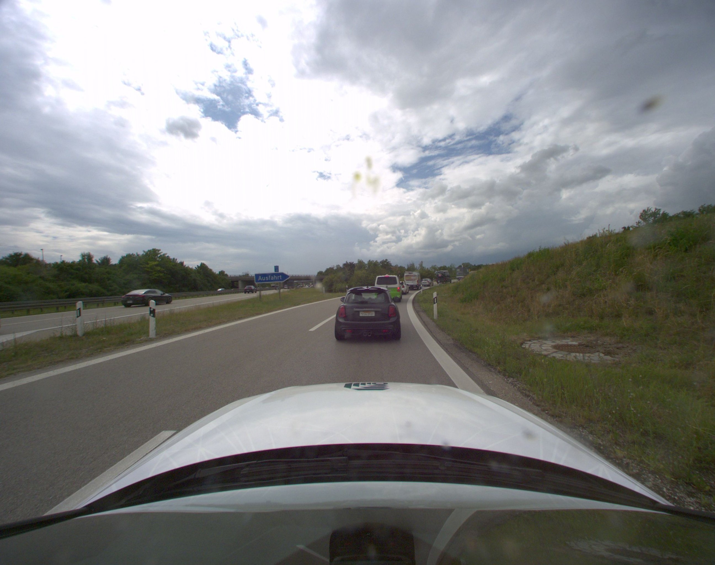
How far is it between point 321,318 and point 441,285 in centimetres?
4208

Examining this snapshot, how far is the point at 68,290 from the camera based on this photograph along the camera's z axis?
4233 cm

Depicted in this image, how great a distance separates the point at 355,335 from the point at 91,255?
6707 centimetres

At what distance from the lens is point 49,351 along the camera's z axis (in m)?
5.79

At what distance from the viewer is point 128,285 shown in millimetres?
55422

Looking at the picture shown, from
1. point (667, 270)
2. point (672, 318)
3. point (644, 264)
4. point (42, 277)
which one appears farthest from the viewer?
point (42, 277)

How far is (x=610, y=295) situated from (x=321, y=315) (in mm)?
10335

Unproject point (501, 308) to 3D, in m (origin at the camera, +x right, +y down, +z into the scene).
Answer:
(6.38, 1.25, 12.28)

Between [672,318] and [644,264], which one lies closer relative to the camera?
[672,318]

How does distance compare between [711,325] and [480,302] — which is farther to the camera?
[480,302]

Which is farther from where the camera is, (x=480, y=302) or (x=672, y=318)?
(x=480, y=302)

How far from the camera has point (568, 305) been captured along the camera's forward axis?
28.1ft

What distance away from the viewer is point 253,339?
23.8 ft

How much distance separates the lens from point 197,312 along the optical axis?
14.1 m

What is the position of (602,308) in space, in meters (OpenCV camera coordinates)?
(6.48, 0.74, 7.23)

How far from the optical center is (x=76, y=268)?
46968 mm

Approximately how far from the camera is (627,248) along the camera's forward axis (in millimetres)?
9279

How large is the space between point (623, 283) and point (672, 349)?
3.51 meters

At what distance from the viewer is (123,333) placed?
8.75m

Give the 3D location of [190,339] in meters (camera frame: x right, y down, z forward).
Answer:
(-4.76, 1.60, 7.41)

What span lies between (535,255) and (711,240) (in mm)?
9116

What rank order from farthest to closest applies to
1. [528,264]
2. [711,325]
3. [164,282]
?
[164,282]
[528,264]
[711,325]

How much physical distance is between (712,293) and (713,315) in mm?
643
